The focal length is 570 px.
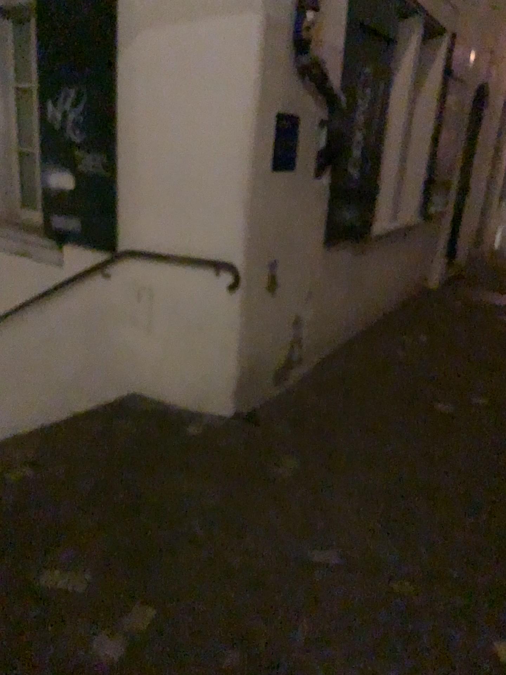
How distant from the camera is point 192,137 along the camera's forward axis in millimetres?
2861

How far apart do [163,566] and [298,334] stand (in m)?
1.86

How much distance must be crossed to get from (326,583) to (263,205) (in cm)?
179

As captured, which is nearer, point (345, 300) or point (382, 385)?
point (382, 385)

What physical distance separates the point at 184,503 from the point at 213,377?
86 cm

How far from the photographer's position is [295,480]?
2.62 meters

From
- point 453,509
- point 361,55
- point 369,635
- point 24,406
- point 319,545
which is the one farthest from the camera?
point 24,406

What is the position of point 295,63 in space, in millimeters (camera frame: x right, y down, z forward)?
(212, -1309, 2795)

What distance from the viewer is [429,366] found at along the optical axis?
430 cm

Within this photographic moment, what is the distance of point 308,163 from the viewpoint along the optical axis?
3.21 meters

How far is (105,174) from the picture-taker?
10.5 ft

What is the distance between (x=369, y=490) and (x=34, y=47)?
310cm

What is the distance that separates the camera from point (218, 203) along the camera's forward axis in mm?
2867

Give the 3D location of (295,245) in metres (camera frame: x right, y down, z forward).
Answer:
(0.25, -0.49, 3.30)

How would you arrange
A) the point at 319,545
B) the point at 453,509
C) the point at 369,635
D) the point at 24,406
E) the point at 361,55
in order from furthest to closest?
the point at 24,406 > the point at 361,55 > the point at 453,509 > the point at 319,545 > the point at 369,635

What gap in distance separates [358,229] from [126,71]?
6.01ft

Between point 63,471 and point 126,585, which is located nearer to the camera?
point 126,585

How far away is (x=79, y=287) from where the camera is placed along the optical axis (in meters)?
3.62

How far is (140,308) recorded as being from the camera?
10.9 feet

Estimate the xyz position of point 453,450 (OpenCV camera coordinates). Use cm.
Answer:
(107, 64, 304)

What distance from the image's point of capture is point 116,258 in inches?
132

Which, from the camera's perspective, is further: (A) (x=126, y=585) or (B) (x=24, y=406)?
(B) (x=24, y=406)

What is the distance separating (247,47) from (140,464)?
1989mm
